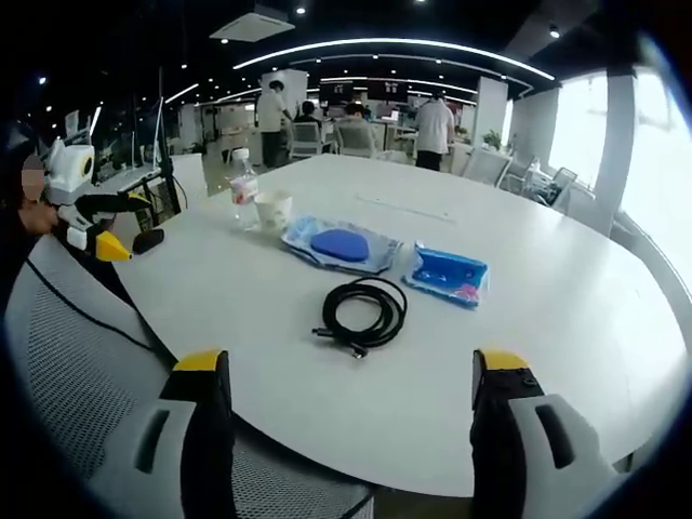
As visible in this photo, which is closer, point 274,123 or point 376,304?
point 376,304

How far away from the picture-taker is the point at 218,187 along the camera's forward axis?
3072 millimetres

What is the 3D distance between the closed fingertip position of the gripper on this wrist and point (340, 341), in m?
0.137

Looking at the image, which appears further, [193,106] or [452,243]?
[193,106]

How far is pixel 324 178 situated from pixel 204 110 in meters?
6.152

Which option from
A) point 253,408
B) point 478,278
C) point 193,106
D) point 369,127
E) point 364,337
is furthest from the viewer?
point 193,106

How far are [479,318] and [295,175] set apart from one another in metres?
0.769

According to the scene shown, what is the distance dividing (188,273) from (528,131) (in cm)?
568.5

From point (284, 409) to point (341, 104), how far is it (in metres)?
3.852

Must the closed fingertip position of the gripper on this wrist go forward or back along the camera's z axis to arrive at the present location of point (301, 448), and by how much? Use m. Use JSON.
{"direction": "forward", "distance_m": 0.023}

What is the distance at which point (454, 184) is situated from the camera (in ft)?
2.827

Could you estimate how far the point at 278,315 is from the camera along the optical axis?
288 millimetres

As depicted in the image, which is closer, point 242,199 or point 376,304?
point 376,304

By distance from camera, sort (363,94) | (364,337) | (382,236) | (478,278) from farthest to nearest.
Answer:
(363,94) → (382,236) → (478,278) → (364,337)

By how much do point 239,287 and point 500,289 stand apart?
0.437 m

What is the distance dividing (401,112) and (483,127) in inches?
105.05

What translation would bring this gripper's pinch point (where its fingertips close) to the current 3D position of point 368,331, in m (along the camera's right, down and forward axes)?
(0.011, 0.035, 0.135)

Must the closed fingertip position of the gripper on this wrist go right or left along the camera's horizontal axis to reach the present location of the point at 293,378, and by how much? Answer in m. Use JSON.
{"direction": "left", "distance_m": 0.071}

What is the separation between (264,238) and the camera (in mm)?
445

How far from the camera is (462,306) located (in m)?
0.309

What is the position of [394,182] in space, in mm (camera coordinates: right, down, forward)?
(163, -267, 796)

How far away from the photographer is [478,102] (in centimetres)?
378.3

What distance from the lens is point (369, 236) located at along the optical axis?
437mm

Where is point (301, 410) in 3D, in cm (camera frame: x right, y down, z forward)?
(-4.7, 15.3, 18.5)

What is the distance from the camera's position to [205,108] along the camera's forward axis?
4.225 metres

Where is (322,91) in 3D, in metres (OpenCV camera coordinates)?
(-0.433, -2.685, 3.041)

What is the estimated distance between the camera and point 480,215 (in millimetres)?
605
